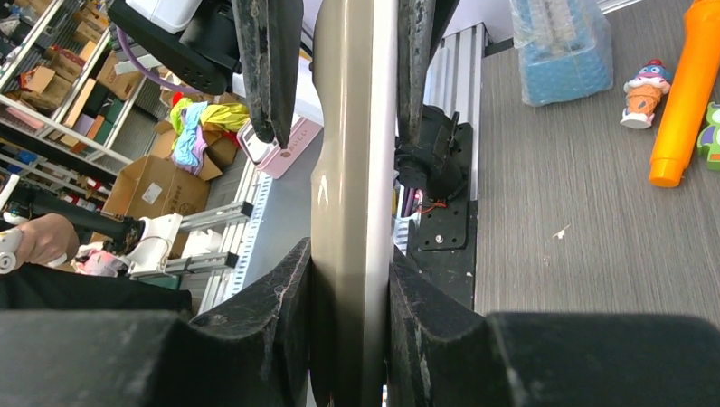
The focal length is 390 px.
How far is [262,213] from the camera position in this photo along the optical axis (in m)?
0.82

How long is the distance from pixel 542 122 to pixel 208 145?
249.2cm

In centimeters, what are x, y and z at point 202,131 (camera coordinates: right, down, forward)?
(-106.6, -48.5, 262.2)

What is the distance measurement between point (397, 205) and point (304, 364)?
0.51 metres

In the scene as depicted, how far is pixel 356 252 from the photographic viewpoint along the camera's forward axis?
99mm

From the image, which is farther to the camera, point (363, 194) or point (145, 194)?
point (145, 194)

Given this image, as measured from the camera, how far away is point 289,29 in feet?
0.34

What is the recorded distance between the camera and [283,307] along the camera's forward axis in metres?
0.08

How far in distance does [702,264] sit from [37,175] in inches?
177.27

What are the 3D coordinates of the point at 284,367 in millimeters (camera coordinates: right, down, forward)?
(-14, 31, 73)

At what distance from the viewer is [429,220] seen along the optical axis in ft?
1.83

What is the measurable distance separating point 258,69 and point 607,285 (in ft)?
1.40

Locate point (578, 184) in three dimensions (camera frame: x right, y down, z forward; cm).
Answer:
(25.7, -2.3, 46.0)

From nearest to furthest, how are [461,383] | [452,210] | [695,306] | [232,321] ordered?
[461,383], [232,321], [695,306], [452,210]

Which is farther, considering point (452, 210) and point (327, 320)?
point (452, 210)

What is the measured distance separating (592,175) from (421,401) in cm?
47.5

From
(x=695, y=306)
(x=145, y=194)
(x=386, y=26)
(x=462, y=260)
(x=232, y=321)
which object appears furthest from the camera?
(x=145, y=194)

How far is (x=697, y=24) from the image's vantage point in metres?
0.42

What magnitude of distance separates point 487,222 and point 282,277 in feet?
1.47

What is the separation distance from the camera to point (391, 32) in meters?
0.09

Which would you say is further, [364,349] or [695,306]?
[695,306]

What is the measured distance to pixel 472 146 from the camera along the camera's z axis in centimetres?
57.1

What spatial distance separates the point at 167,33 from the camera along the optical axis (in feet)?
1.20
